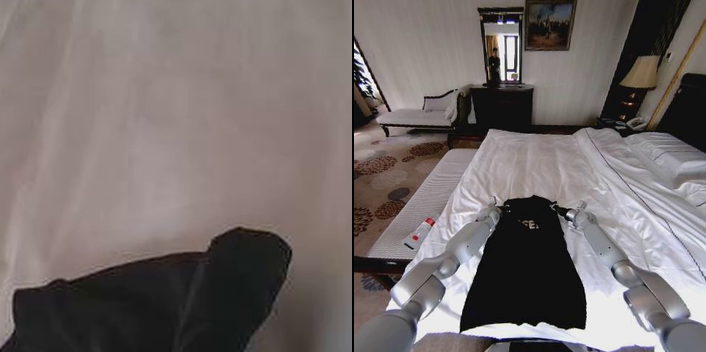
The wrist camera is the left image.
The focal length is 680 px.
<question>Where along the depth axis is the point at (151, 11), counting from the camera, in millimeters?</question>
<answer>approx. 450 millimeters</answer>
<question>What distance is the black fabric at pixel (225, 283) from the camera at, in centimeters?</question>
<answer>approx. 20.4 centimeters</answer>
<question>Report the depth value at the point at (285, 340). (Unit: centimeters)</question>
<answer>approx. 21.9 centimeters</answer>
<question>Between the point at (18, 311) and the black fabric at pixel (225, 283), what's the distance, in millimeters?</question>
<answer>approx. 139 millimeters</answer>
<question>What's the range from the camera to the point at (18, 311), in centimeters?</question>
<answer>approx. 30.7 centimeters</answer>
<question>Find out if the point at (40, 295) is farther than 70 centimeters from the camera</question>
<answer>nope</answer>
